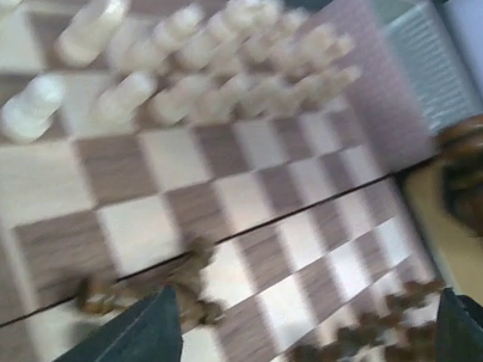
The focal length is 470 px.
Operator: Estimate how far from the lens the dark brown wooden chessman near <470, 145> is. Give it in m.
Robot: Around 0.09 meters.
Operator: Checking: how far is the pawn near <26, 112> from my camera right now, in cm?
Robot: Close to 16 centimeters.
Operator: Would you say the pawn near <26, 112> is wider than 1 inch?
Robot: No.
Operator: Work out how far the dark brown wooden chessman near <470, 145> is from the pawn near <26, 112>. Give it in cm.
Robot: Approximately 15 centimeters.
